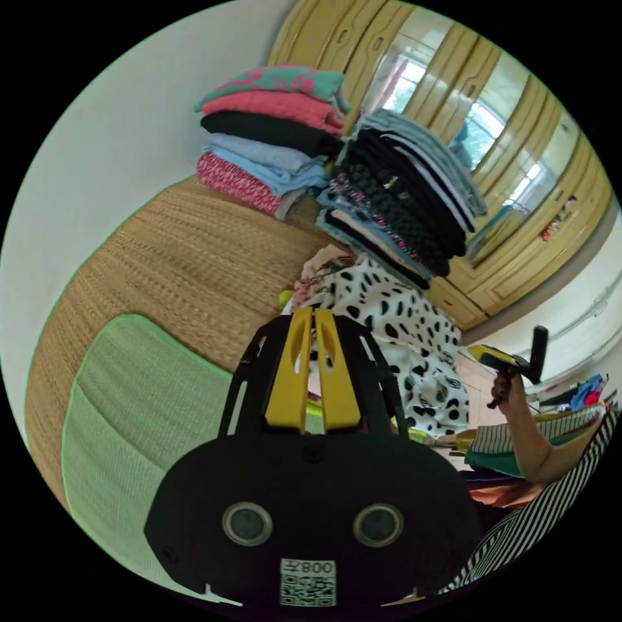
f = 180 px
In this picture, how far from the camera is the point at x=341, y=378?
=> ~7.7 centimetres
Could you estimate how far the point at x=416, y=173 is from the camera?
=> ~28.5 centimetres
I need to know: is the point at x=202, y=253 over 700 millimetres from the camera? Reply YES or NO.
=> NO
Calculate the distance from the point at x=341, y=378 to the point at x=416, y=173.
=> ~45.1 centimetres
